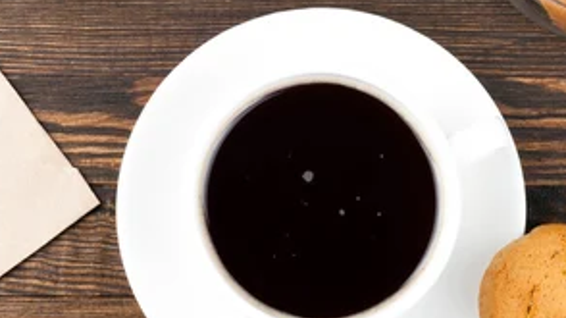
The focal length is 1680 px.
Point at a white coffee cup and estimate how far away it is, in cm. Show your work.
Location: (445, 193)
Endpoints: (195, 247), (503, 143)
Size in pixels = sqrt((503 - 195)^2 + (247 - 143)^2) = 325 px
Real size ≈ 11.6 cm
Depth = focal length * real size / size in pixels = 1680 * 11.6 / 325 = 60.0 cm
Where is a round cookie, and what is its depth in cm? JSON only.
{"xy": [555, 315], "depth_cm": 60.5}
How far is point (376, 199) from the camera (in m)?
0.618
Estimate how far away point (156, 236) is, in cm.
62.6
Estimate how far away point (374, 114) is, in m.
0.615
